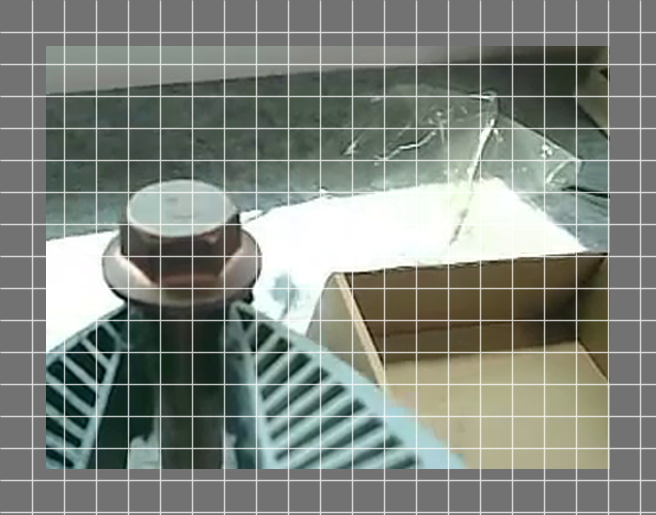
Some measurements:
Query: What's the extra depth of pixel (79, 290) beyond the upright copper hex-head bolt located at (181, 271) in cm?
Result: The additional distance from the camera to pixel (79, 290), beyond the upright copper hex-head bolt located at (181, 271), is 30.0 cm.
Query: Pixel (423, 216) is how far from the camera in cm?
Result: The camera sees pixel (423, 216) at a depth of 52.4 cm.
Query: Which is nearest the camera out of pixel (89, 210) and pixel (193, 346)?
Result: Of pixel (89, 210) and pixel (193, 346), nearest the camera position is pixel (193, 346).
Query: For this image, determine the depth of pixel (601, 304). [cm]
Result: From the lens, pixel (601, 304) is about 44.5 cm away.
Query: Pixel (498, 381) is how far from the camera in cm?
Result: The z-distance from the camera to pixel (498, 381) is 44.2 cm.
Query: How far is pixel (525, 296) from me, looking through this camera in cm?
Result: Measured from the camera, pixel (525, 296) is 43.8 cm away.
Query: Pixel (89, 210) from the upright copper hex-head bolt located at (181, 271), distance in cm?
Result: Straight-line distance, pixel (89, 210) to the upright copper hex-head bolt located at (181, 271): 35.8 cm.
